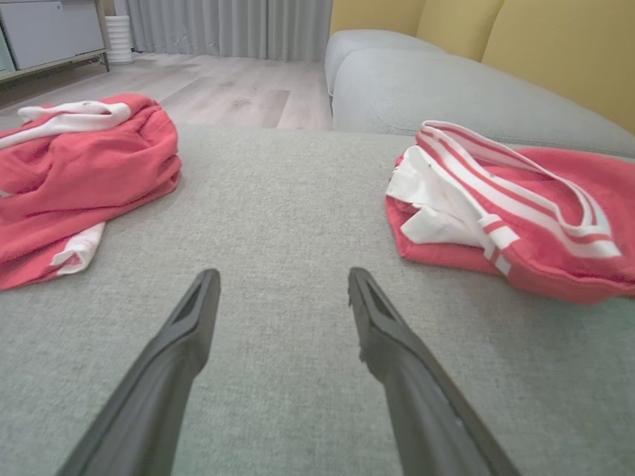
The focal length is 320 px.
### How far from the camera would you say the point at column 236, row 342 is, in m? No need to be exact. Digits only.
0.15

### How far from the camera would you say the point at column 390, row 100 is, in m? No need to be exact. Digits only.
0.70

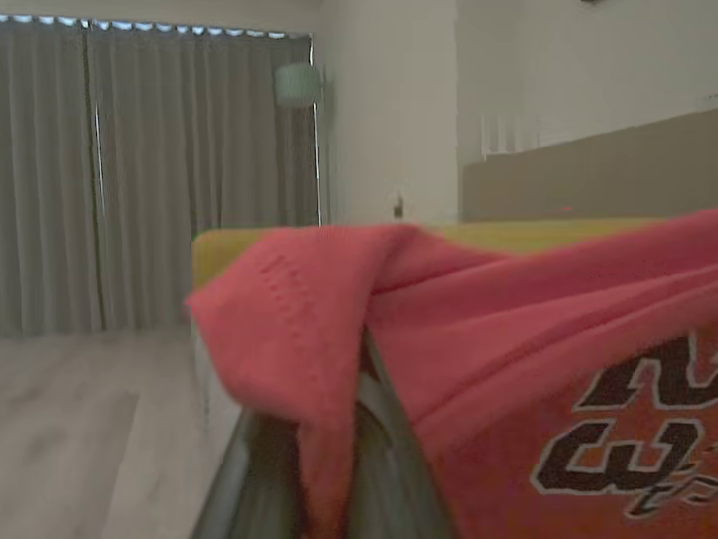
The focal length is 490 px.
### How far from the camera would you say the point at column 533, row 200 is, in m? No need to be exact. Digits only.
1.46

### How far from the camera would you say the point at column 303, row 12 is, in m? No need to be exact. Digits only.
3.47

